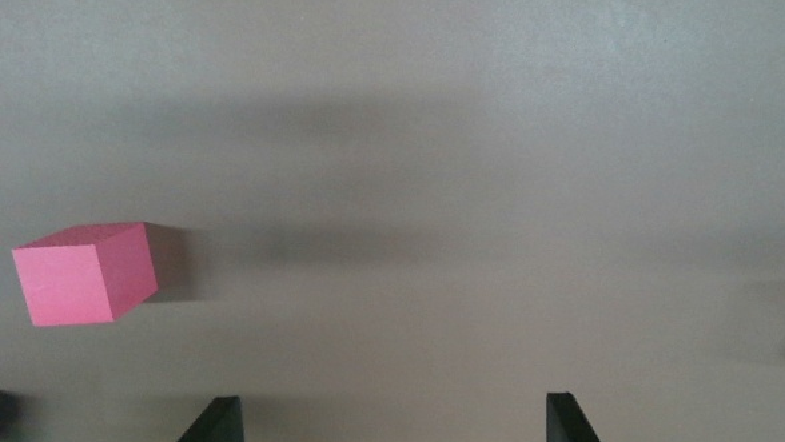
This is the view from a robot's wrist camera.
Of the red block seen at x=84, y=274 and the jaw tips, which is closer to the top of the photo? The red block seen at x=84, y=274 is nearer the top of the photo than the jaw tips.
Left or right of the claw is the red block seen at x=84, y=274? Left, that's it.
